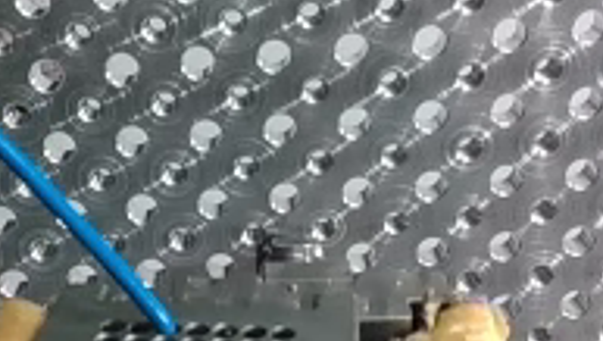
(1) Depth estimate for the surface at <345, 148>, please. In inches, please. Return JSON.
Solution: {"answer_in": 10.1}
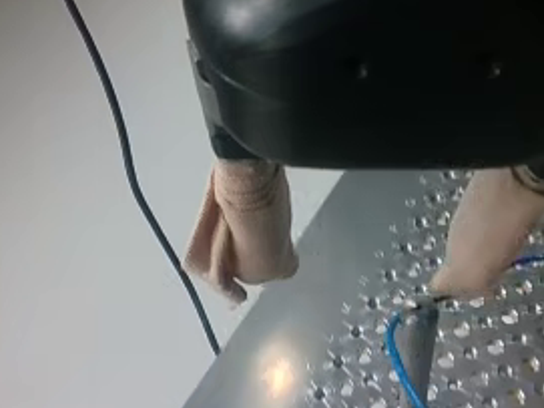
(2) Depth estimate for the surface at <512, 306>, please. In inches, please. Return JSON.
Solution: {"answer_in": 13.0}
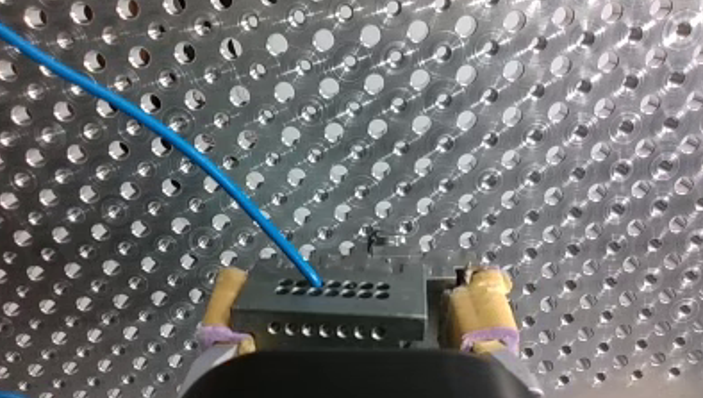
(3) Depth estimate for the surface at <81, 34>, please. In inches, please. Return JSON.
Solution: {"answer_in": 9.1}
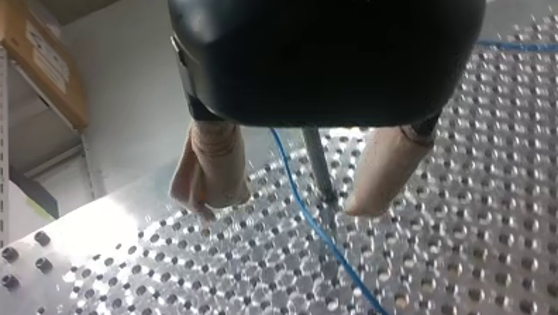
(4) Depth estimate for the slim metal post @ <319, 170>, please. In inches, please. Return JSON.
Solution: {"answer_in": 12.3}
